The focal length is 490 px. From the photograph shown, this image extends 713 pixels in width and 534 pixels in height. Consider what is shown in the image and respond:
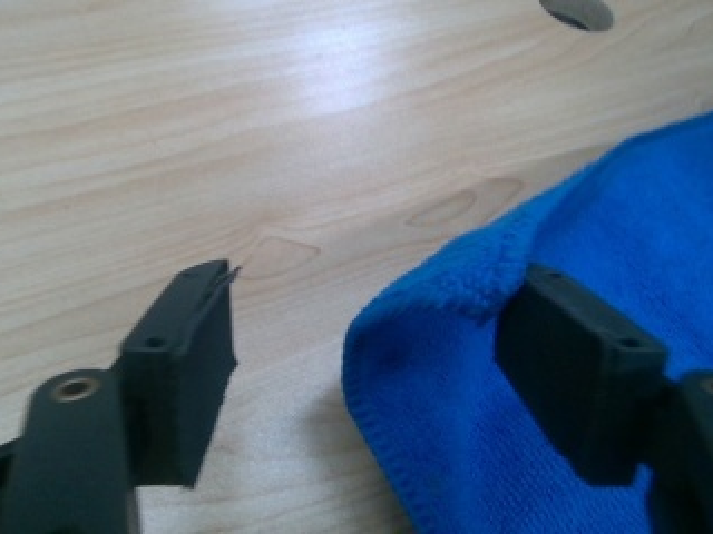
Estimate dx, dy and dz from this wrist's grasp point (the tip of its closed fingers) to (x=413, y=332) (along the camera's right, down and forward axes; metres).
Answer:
(0.014, 0.009, 0.010)

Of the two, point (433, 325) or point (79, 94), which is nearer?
point (433, 325)

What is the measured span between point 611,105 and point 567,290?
0.217 meters

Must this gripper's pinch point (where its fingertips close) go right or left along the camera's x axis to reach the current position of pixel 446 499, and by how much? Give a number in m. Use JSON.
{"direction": "right", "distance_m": 0.021}

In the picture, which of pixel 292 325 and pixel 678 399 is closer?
pixel 678 399

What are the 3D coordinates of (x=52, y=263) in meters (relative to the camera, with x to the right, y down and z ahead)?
(-0.099, -0.001, 0.149)

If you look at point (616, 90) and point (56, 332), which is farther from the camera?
point (616, 90)

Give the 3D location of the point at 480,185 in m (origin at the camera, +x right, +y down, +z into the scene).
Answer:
(0.052, -0.035, 0.210)

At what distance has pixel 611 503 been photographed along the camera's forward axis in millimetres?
127

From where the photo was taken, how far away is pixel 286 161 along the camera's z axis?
19.4cm

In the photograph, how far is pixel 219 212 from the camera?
17.4 cm

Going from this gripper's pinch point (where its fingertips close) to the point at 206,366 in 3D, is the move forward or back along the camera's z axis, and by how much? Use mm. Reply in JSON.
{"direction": "back", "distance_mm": 35}

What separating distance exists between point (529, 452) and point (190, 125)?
0.549 feet

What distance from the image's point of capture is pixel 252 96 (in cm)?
20.9

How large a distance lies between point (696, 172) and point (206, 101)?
0.739 ft

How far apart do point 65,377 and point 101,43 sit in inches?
7.78

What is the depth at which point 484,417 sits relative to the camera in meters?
0.136

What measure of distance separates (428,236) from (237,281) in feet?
0.248

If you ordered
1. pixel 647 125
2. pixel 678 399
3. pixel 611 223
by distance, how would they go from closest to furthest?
pixel 678 399
pixel 611 223
pixel 647 125

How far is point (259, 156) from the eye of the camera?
192 mm

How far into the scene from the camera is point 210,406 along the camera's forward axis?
84 millimetres

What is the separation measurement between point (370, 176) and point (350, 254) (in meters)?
0.040

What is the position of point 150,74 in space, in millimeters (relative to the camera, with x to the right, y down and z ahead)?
(-90, -84, 203)

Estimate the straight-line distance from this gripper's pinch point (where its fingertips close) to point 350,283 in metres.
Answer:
0.057

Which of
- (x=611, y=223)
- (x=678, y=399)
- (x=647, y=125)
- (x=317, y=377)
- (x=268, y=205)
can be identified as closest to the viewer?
(x=678, y=399)

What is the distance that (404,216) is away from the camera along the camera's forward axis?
0.192 meters

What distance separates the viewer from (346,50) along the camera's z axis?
0.241 meters
